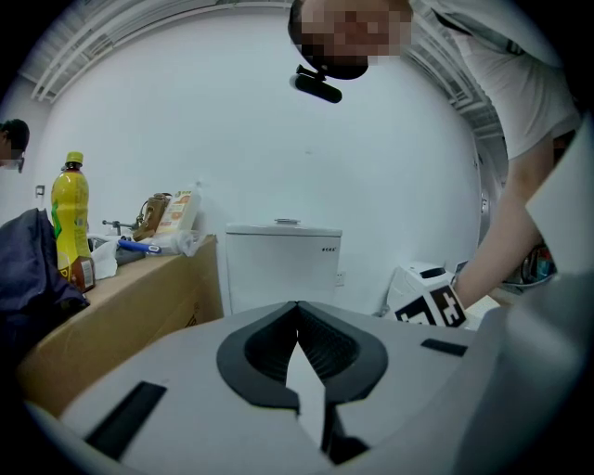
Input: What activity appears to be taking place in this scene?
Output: Someone wearing a head-mounted device seems to be working with gripper equipment in a white-walled room.
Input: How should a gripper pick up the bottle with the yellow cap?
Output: Grasp it gently around its body and keep it upright so that it does not tip or get crushed.
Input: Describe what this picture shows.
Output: A fisheye view past a gripper shows a white-walled room with a leaning person, a white box-shaped fixture, and a cardboard-coloured surface holding a bottle and other items.
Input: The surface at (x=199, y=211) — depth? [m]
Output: About 0.531 m.
